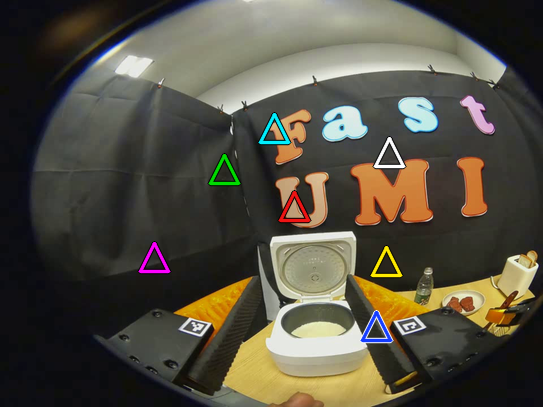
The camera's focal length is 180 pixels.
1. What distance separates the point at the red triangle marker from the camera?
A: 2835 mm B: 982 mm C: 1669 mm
B
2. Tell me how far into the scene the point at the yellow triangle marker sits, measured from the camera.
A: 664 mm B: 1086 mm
A
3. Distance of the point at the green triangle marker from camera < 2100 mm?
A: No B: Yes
B
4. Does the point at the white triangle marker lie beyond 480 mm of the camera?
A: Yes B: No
A
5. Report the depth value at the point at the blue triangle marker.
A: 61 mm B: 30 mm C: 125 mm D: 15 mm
A
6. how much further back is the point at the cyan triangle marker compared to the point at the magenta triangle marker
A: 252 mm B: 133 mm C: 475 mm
C
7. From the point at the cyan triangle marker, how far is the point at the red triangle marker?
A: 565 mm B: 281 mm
A
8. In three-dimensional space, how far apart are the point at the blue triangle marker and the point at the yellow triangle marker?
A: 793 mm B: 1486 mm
A
